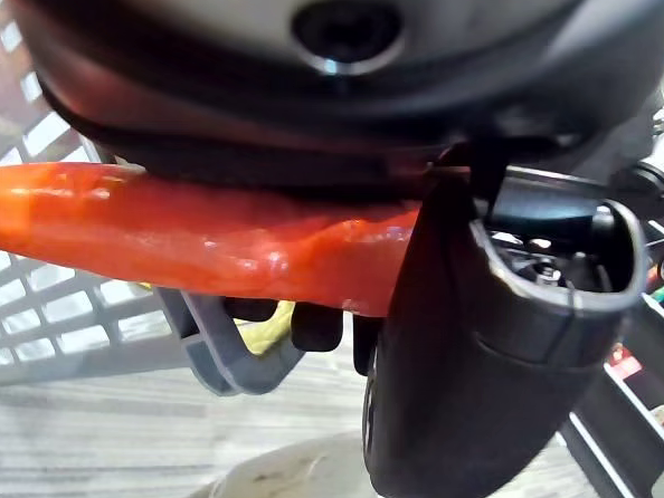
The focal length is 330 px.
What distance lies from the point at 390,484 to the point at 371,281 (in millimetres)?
49

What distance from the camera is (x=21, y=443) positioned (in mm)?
550

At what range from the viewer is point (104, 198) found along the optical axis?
0.099 meters

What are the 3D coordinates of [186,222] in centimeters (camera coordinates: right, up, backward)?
(-4.0, 0.7, -9.5)

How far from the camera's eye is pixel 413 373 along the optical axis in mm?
59

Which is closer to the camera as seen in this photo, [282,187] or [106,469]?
[282,187]

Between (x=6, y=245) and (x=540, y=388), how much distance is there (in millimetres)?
141

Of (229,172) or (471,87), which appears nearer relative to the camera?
(471,87)

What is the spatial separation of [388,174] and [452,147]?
1.5 cm

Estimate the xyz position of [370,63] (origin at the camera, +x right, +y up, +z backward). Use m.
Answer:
(0.005, 0.024, -0.044)

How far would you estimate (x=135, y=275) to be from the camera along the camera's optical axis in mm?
102

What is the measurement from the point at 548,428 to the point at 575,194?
0.126ft

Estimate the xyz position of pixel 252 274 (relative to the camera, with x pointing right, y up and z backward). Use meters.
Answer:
(-0.023, -0.007, -0.096)

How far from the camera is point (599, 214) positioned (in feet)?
0.179

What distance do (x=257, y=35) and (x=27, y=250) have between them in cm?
10.6

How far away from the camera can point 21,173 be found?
0.342 feet

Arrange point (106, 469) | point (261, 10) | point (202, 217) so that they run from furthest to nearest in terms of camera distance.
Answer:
point (106, 469) → point (202, 217) → point (261, 10)

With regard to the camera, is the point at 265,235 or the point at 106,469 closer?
the point at 265,235

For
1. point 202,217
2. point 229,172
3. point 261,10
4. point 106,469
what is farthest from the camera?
point 106,469

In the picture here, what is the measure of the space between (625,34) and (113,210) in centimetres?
11.4

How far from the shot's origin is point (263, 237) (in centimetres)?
9.4

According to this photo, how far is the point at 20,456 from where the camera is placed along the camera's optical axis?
541mm

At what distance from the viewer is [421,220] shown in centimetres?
6.6
